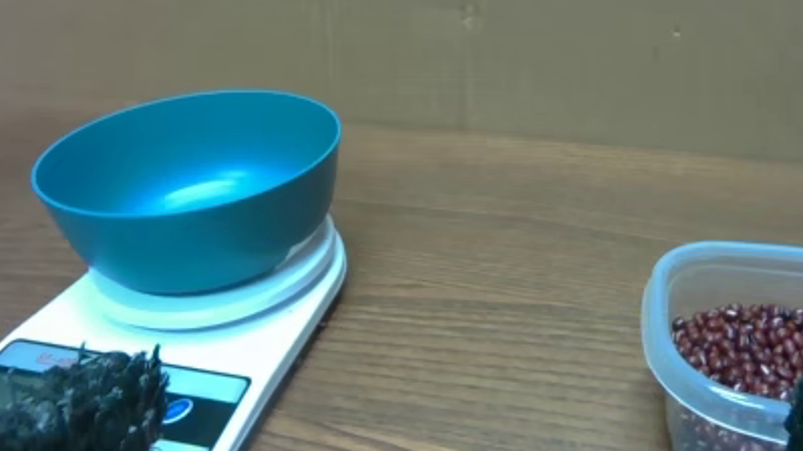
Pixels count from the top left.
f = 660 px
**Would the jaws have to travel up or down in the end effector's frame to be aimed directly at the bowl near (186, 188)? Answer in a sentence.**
In the gripper's frame, the vertical direction toward the bowl near (186, 188) is down.

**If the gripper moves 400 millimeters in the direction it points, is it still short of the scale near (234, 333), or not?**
no

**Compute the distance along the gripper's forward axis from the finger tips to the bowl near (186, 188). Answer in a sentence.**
Counting only the direction the gripper points, the bowl near (186, 188) is ahead of the jaw tips by 317 millimeters.

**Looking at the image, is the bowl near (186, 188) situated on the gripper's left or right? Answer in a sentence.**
Relative to the end effector, the bowl near (186, 188) falls on the left.

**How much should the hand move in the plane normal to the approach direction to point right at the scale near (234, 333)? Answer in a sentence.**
Aligning the claw with the scale near (234, 333) in the tool frame takes 133 millimeters to the left and 162 millimeters down.

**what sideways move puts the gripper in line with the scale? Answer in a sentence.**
To be in line with the scale, the fingertips should slide 133 millimeters to the left.

